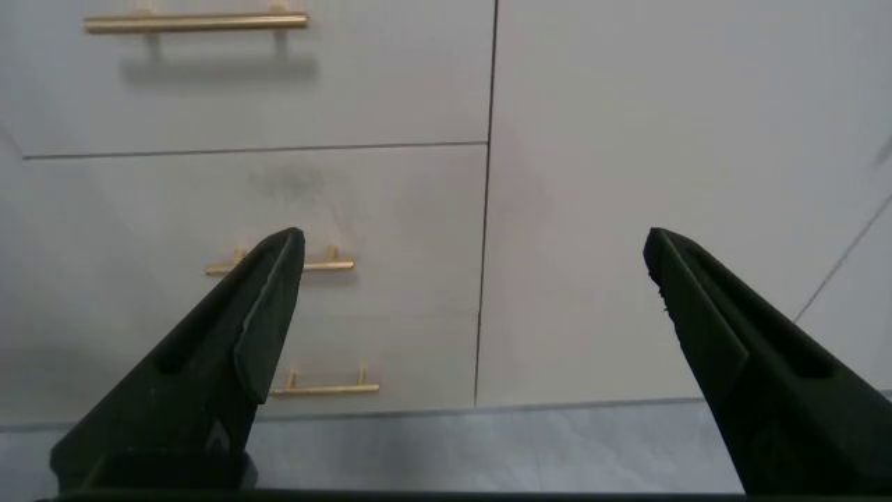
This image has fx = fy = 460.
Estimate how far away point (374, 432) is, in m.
0.778
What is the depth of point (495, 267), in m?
0.501
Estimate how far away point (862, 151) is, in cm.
41.7
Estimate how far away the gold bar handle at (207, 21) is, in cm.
29.0
